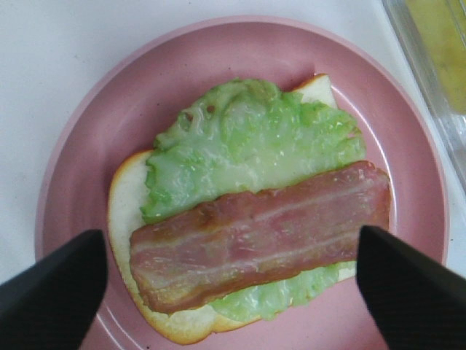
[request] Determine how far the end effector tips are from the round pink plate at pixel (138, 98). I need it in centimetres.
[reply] 9.5 cm.
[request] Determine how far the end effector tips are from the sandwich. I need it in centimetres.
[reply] 5.1 cm.
